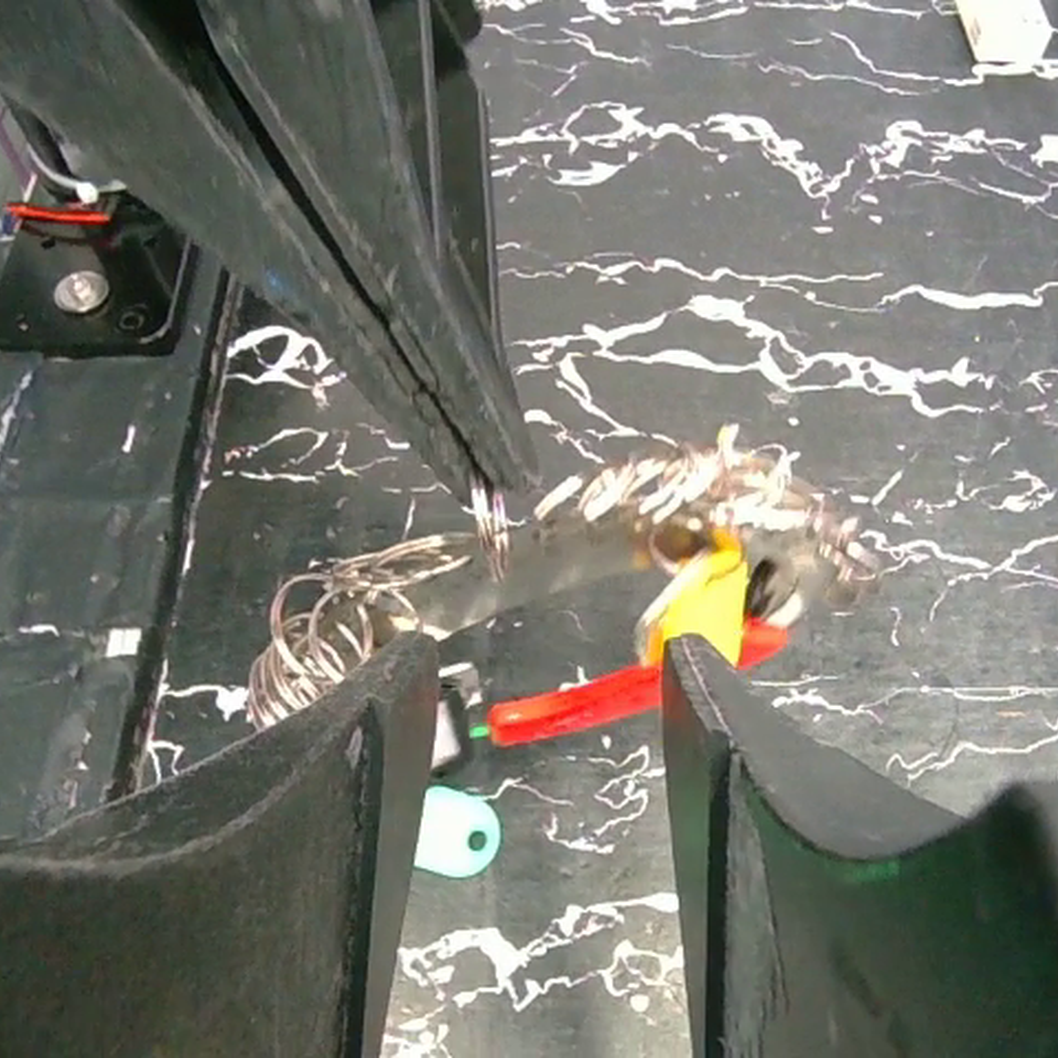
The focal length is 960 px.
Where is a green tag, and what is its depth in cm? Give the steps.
Location: (459, 832)
Edges: (448, 877), (469, 793)
Size in pixels = √((469 - 448)² + (877 - 793)²) = 87 px
Physical size ≈ 2.3 cm
Depth = focal length × physical size / size in pixels = 960 × 2.3 / 87 = 25.4 cm
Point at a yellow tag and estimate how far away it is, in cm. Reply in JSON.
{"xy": [699, 605], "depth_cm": 18.5}
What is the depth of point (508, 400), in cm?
15.0
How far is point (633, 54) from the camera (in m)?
0.443
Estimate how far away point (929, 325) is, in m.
0.369
